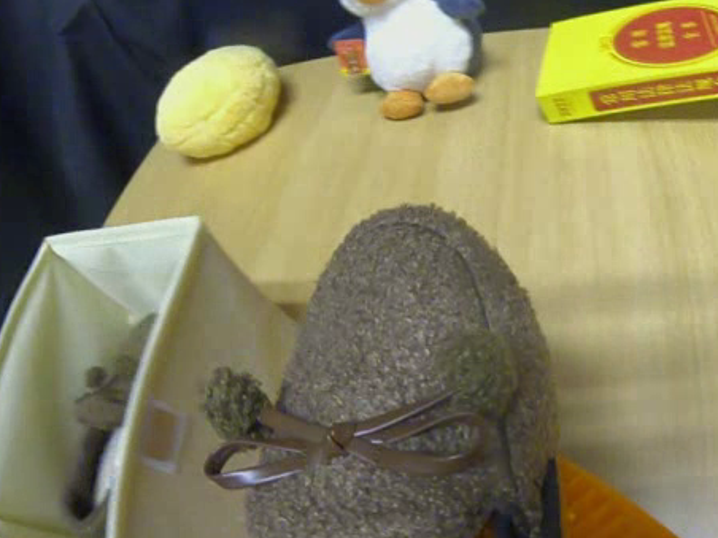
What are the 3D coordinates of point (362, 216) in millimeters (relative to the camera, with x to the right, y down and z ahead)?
(3, -55, 482)

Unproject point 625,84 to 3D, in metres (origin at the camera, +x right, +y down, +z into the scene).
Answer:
(0.225, -0.191, 0.390)

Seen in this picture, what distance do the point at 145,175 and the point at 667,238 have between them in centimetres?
66.7

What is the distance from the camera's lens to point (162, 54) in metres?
0.965

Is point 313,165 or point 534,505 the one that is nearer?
point 534,505

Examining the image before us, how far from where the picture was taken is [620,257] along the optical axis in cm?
35.2

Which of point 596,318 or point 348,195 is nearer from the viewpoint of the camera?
point 596,318

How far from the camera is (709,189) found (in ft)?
1.158

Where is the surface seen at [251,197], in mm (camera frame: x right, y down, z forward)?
(-121, -87, 566)

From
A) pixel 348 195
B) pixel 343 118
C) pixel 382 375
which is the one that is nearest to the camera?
pixel 382 375

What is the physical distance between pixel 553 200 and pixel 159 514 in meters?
0.387

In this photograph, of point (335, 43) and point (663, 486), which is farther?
point (335, 43)

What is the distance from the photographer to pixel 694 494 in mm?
235

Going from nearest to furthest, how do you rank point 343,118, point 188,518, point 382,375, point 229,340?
point 382,375 < point 188,518 < point 229,340 < point 343,118

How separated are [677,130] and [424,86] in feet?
0.874

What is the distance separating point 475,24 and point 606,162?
0.800ft

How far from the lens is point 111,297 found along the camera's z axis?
1.390 feet

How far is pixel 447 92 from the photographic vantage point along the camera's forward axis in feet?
1.676

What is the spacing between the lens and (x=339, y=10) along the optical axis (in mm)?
770

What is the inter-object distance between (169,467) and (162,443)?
0.049ft

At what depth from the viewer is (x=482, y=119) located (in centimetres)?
50.3

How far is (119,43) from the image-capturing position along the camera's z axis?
0.900m

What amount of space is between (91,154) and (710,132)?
110.3cm
